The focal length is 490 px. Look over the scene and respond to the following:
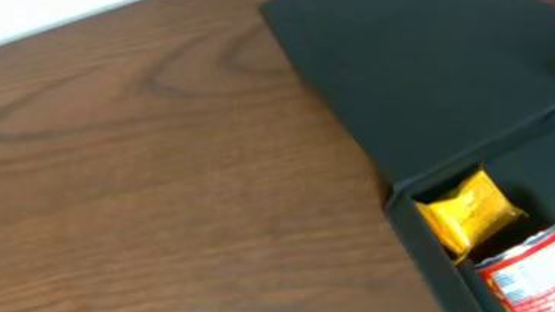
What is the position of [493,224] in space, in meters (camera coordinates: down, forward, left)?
(0.056, 0.417, -0.171)

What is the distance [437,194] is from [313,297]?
0.448 ft

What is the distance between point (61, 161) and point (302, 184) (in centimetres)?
24.8

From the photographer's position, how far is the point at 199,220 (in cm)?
46.0

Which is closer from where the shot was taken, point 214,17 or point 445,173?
point 445,173

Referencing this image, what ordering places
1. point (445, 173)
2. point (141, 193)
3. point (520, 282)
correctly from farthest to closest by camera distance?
point (141, 193), point (445, 173), point (520, 282)

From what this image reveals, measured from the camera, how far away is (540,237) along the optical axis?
36.9 centimetres

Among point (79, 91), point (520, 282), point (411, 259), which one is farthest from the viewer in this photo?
point (79, 91)

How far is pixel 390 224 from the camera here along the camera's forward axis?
447mm

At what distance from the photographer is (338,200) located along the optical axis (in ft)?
1.501

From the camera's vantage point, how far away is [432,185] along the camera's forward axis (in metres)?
0.422

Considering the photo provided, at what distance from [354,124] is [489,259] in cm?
14.4

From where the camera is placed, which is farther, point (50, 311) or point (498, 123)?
point (50, 311)

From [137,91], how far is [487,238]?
35.2cm

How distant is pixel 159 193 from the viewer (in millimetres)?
471

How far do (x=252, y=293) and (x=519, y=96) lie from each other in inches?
10.50

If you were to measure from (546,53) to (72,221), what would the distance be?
17.36 inches

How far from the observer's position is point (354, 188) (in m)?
0.460

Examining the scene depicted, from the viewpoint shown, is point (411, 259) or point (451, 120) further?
point (411, 259)

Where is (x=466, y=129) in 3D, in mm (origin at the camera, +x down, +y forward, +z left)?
(-20, 396, -141)

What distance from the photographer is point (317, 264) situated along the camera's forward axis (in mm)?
442

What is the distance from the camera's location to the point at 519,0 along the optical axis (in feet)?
1.507

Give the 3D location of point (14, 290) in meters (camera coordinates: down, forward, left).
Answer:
(0.132, 0.451, 0.260)
